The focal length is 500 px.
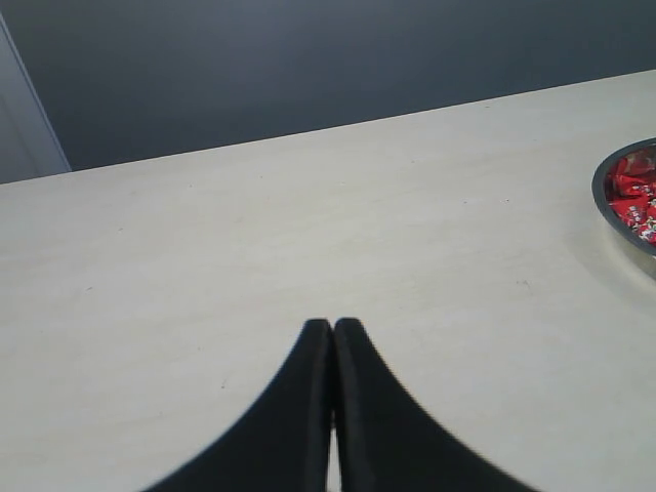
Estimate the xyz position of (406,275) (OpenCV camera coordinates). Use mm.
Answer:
(68, 44, 430)

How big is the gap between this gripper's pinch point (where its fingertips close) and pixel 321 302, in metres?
0.294

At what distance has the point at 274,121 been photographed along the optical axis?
92.6 centimetres

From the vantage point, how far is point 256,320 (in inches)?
15.83

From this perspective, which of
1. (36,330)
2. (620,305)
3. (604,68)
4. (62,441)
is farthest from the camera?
(604,68)

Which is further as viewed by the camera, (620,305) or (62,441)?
(620,305)

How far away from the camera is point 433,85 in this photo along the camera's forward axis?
37.15 inches

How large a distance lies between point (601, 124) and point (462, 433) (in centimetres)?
47.7

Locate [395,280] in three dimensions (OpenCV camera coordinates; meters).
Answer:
(0.058, 0.048, 0.425)

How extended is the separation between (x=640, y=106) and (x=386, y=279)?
0.458 metres

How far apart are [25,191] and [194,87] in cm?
34.0

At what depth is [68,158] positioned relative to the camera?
35.48 inches

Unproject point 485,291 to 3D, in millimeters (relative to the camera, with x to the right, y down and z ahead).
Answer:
(127, 54, 402)

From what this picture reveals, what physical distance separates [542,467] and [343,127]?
50.7cm

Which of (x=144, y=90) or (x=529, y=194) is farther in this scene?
(x=144, y=90)

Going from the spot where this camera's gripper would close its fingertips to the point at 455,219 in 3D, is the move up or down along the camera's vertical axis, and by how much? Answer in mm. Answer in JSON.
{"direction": "up", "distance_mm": 35}

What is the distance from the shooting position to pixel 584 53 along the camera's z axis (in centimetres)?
95.4

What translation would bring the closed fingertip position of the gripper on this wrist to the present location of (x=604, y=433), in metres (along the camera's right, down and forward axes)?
(0.158, 0.089, 0.174)

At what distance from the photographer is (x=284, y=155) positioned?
64.7 cm

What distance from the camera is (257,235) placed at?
0.505 meters

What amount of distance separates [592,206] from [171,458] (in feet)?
1.387

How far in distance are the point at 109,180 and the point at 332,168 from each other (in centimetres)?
28.1

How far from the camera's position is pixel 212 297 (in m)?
0.432

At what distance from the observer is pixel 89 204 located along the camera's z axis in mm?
591

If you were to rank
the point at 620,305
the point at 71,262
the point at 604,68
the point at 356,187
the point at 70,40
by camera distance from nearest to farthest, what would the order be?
the point at 620,305 < the point at 71,262 < the point at 356,187 < the point at 70,40 < the point at 604,68

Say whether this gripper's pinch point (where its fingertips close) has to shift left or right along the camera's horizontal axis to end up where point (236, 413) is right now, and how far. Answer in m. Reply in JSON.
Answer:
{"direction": "left", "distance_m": 0.060}

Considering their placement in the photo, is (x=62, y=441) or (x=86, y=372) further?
(x=86, y=372)
